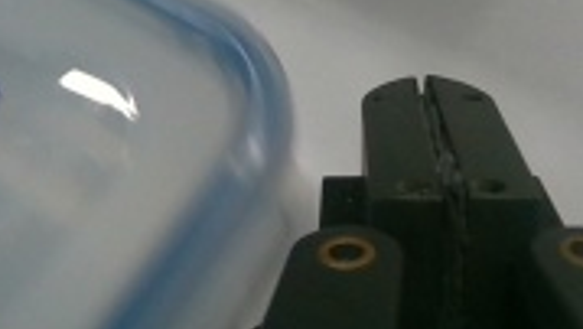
Relative to the camera, pixel column 457, row 66 sits at a depth of 156 mm.
In this image, the depth of pixel column 242, row 291 is roughly 148 mm.
Seen from the camera, pixel column 83, row 141 lies further off than pixel column 425, row 203 by about 91 mm.
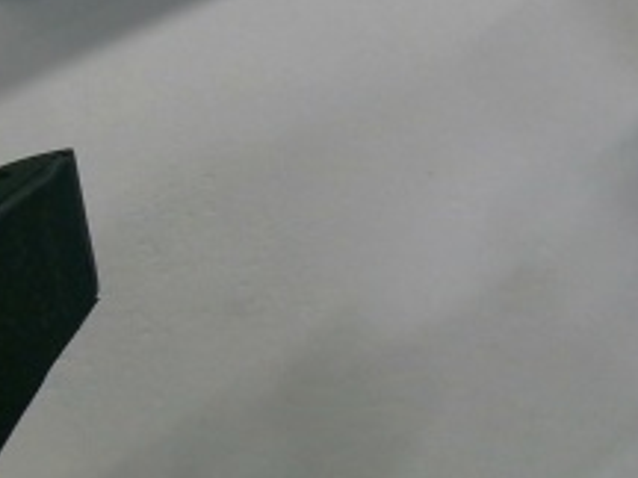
Relative to the camera, pixel column 352, row 408 sits at a depth of 134 mm.
In this image, the depth of pixel column 45, row 213 is roughly 84 mm.
Seen from the camera, pixel column 559, row 228 lies further off than pixel column 527, row 426 by about 24 mm.
